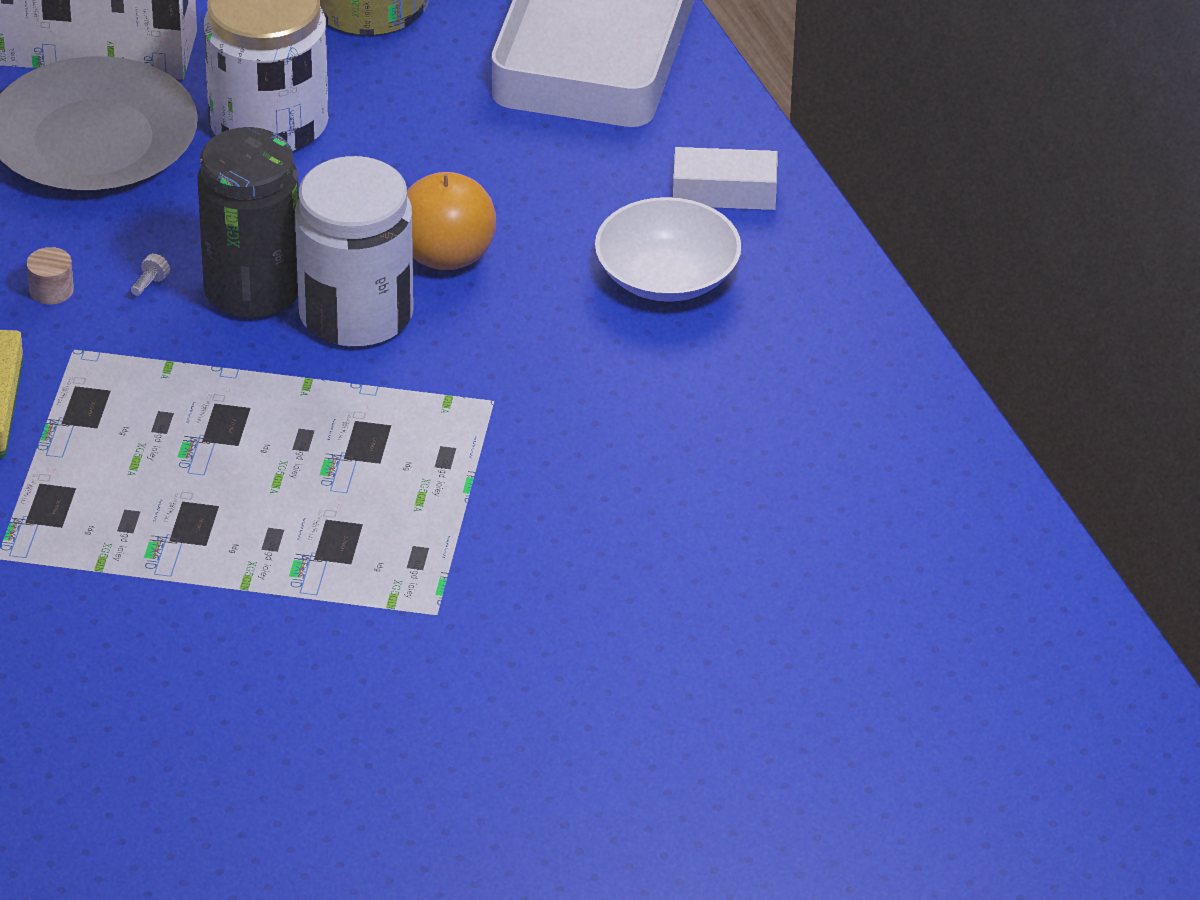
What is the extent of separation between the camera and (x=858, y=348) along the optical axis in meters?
3.29

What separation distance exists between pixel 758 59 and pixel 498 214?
1.61m

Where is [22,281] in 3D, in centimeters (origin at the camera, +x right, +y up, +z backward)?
(-40.7, 11.9, -332.8)

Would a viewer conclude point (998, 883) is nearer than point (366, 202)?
Yes

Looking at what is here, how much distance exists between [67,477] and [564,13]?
0.61 metres

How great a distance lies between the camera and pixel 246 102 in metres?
3.39

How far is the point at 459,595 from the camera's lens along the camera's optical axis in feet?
10.20

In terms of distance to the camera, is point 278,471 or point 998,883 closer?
point 998,883

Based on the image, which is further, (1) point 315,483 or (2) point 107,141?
(2) point 107,141

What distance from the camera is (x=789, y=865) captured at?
2940 millimetres

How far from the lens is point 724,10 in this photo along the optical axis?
5.02 metres

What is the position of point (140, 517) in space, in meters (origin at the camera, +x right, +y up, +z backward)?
(-0.307, -0.045, -3.156)

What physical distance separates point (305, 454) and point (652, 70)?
1.572ft

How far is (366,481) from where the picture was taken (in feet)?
10.45

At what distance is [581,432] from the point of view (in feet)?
10.57

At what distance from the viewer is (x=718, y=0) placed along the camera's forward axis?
503.7 cm

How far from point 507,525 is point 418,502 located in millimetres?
64
